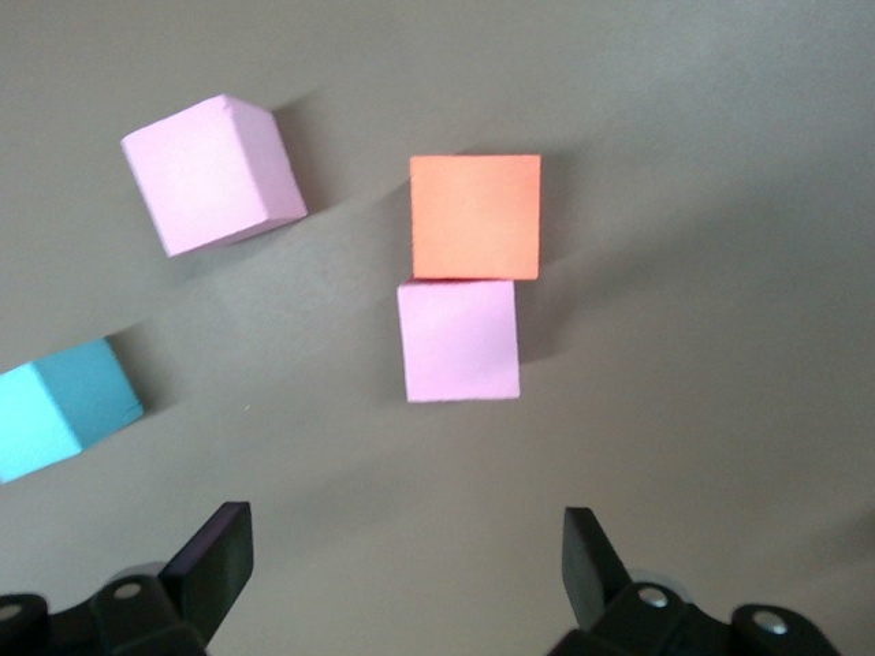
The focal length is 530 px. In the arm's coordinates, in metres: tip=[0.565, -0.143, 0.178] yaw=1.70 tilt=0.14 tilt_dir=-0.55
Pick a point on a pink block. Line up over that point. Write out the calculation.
Pink block: at (211, 170)
Going straight down, the gripper lands at: (442, 405)
Offset right in the picture ~ -0.115 m
Offset up in the picture ~ 0.125 m
Picture right, in the arm's axes = (cos(yaw), sin(yaw)) = (cos(1.70), sin(1.70)) = (-0.129, 0.992)
Picture up, in the arm's axes = (-sin(yaw), cos(yaw)) = (-0.992, -0.129)
Move = offset right * picture right + offset up * picture up = -0.115 * (-0.129, 0.992) + 0.125 * (-0.992, -0.129) = (-0.109, -0.130) m
Target = tip + move = (0.565, -0.143) + (-0.109, -0.130) = (0.456, -0.273) m
Distance to move = sqrt((-0.109)**2 + (-0.130)**2) = 0.170 m
Lined up before moving (within 0.02 m)? 0.170 >= 0.02, so no
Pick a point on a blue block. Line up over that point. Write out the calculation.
Blue block: at (69, 399)
Going straight down, the gripper lands at: (442, 405)
Offset right in the picture ~ -0.224 m
Offset up in the picture ~ -0.002 m
Picture right, in the arm's axes = (cos(yaw), sin(yaw)) = (cos(1.70), sin(1.70)) = (-0.129, 0.992)
Picture up, in the arm's axes = (-sin(yaw), cos(yaw)) = (-0.992, -0.129)
Move = offset right * picture right + offset up * picture up = -0.224 * (-0.129, 0.992) + (-0.002) * (-0.992, -0.129) = (0.031, -0.222) m
Target = tip + move = (0.565, -0.143) + (0.031, -0.222) = (0.596, -0.365) m
Distance to move = sqrt(0.031**2 + (-0.222)**2) = 0.224 m
Lined up before moving (within 0.02 m)? 0.224 >= 0.02, so no
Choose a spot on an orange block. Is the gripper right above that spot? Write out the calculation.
Orange block: at (475, 201)
Going straight down, the gripper lands at: (442, 405)
Offset right in the picture ~ 0.018 m
Offset up in the picture ~ 0.107 m
Picture right, in the arm's axes = (cos(yaw), sin(yaw)) = (cos(1.70), sin(1.70)) = (-0.129, 0.992)
Picture up, in the arm's axes = (-sin(yaw), cos(yaw)) = (-0.992, -0.129)
Move = offset right * picture right + offset up * picture up = 0.018 * (-0.129, 0.992) + 0.107 * (-0.992, -0.129) = (-0.108, 0.004) m
Target = tip + move = (0.565, -0.143) + (-0.108, 0.004) = (0.457, -0.139) m
Distance to move = sqrt((-0.108)**2 + 0.004**2) = 0.108 m
Lined up (within 0.02 m)? 0.108 >= 0.02, so no
